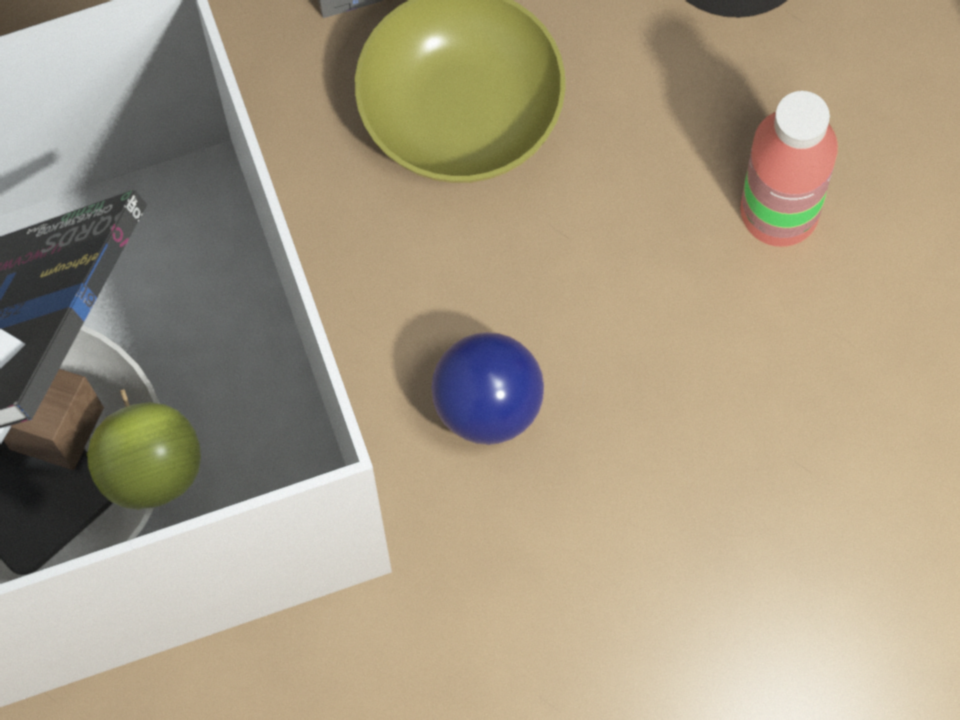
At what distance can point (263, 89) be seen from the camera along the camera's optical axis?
173.2 cm

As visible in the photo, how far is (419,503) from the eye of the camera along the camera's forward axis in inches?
64.74

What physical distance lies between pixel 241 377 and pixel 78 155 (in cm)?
16.6

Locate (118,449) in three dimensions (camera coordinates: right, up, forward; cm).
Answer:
(-20.1, -5.0, 153.5)

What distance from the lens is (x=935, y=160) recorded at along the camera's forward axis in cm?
171.0

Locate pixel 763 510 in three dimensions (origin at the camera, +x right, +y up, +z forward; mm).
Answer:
(169, -90, 1640)

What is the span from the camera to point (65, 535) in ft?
5.211

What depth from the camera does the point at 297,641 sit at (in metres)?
1.619

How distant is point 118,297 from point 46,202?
0.079 meters

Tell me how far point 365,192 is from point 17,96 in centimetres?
24.4

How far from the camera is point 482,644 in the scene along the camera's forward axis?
161.7cm

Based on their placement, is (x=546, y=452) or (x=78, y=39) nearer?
(x=78, y=39)

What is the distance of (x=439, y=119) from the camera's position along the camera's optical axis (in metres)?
1.719

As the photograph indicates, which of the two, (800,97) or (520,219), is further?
(520,219)

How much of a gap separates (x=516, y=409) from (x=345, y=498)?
18.0cm

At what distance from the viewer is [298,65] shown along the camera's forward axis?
5.698 ft
